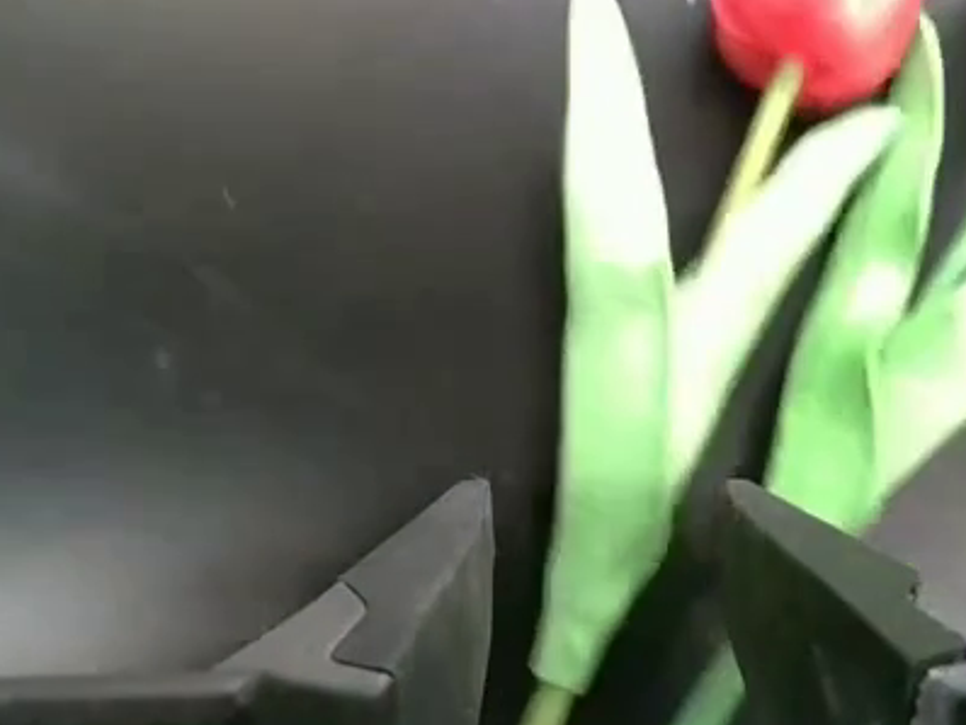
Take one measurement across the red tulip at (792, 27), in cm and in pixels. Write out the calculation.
Actual span ≈ 2.8 cm
Endpoints: (714, 27), (913, 27)
Span in the image = 913 - 714 = 199 px
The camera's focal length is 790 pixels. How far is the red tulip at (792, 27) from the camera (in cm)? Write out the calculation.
Distance = focal length × actual span / span in the image = 790 × 2.8 / 199 = 11.1 cm
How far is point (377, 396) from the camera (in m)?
0.125
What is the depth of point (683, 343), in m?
0.110
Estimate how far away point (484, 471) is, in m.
0.123
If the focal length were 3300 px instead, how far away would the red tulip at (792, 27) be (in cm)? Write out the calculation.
Distance = focal length × actual span / span in the image = 3300 × 2.8 / 199 = 46.4 cm
